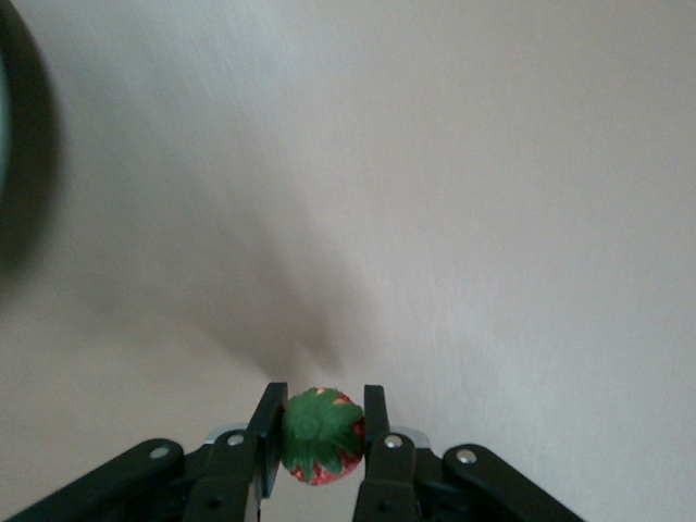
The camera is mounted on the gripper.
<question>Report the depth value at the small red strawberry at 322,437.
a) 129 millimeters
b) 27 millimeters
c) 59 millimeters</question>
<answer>a</answer>
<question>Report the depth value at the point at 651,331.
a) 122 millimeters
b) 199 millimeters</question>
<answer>b</answer>
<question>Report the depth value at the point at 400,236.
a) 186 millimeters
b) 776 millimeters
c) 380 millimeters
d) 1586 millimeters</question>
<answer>a</answer>
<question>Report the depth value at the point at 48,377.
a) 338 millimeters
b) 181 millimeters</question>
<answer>b</answer>
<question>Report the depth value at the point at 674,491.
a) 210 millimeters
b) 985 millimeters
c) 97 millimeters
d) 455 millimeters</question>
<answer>a</answer>
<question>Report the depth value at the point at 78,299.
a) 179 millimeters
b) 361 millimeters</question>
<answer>a</answer>
